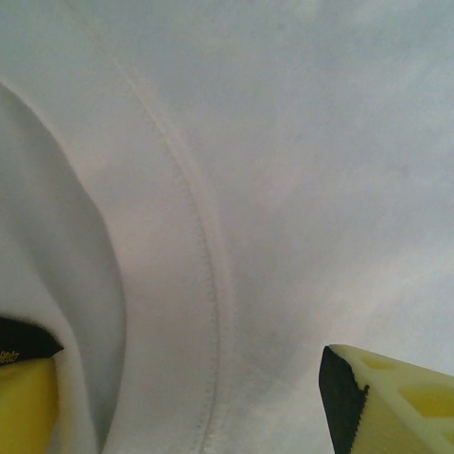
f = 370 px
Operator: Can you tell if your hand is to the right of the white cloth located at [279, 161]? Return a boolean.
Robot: False
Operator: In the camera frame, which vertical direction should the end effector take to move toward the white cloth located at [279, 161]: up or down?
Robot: Up
